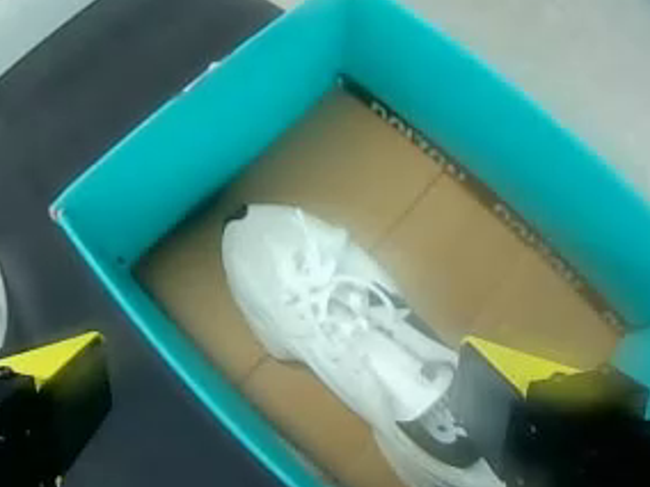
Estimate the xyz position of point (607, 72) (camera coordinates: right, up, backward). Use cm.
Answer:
(107.4, 59.3, -150.1)

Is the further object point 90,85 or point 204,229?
point 90,85

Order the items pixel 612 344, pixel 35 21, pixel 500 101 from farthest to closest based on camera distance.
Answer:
pixel 35 21
pixel 612 344
pixel 500 101

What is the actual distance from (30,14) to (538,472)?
606mm

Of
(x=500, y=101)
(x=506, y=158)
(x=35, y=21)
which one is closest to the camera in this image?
(x=500, y=101)

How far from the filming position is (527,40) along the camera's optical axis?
4.978ft

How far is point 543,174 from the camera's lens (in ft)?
1.149

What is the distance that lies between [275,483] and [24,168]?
0.393 m

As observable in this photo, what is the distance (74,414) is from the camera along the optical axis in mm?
88

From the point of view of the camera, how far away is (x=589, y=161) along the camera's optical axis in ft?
0.989

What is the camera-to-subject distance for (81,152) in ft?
1.447

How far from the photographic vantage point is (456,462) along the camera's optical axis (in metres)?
0.298

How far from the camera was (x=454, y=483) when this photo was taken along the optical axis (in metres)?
0.297

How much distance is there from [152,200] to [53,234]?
0.144 meters

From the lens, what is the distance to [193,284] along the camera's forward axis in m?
0.406

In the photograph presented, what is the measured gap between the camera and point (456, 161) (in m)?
0.430

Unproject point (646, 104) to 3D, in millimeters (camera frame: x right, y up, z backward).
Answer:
(1226, 467, -1472)

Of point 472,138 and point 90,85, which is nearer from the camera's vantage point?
point 472,138

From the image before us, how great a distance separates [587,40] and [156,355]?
1842 mm

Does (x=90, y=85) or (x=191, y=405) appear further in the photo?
(x=90, y=85)

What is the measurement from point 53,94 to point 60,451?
1.633 ft

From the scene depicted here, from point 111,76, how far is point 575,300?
0.535 meters

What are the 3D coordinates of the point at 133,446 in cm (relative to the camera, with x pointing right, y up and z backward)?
(-15.6, -17.9, -36.4)
